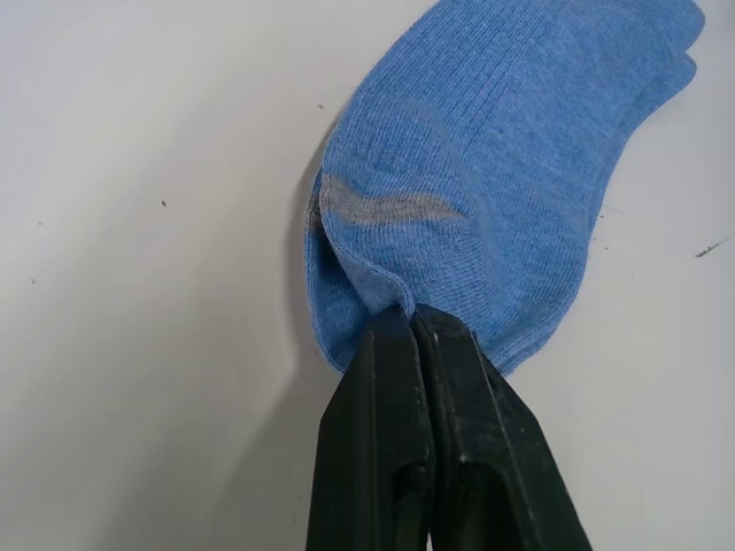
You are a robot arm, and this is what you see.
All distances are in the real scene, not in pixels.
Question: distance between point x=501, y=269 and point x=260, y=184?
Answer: Point x=501, y=269 and point x=260, y=184 are 6.8 cm apart.

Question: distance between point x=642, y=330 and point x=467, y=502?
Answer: Point x=642, y=330 and point x=467, y=502 are 10.6 cm apart.

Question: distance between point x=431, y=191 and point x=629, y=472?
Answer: Point x=431, y=191 and point x=629, y=472 are 9.0 cm apart.

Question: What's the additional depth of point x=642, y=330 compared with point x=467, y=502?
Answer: The difference in camera distance, point x=642, y=330 minus point x=467, y=502, is 7.8 cm.

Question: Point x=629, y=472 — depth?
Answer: From the lens, point x=629, y=472 is about 11.7 cm away.

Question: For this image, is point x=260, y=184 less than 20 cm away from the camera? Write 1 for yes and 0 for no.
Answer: 1

